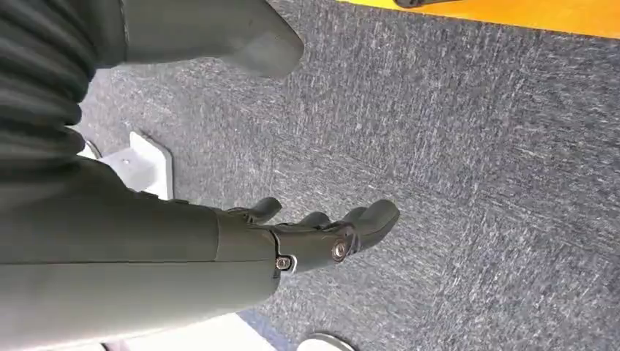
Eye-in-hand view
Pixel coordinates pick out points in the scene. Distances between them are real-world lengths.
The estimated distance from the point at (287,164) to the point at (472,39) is 559 millimetres.
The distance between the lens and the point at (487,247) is 656 millimetres.
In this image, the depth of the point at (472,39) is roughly 562 millimetres.
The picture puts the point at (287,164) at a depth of 937 millimetres.
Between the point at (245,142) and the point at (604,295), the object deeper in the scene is the point at (245,142).
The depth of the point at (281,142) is 927 millimetres.
